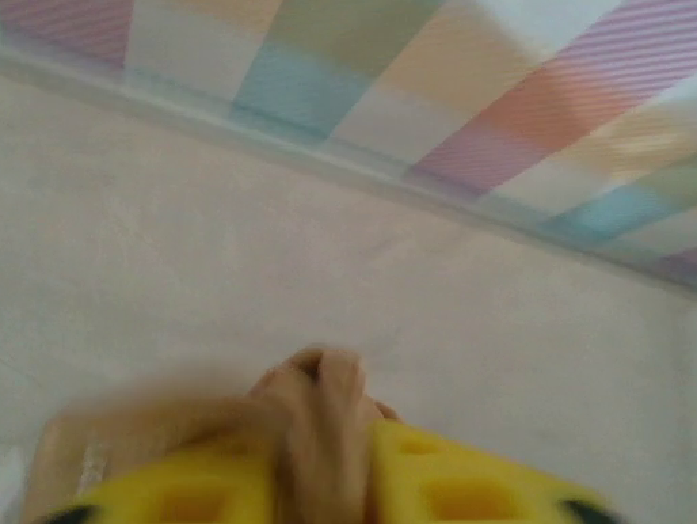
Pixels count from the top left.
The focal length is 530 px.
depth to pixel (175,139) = 392 millimeters
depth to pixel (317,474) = 78 millimeters
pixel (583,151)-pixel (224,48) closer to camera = pixel (224,48)
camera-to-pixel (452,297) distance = 468 millimeters
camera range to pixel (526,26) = 331 millimeters
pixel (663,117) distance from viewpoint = 402 millimeters
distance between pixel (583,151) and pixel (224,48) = 303 millimeters
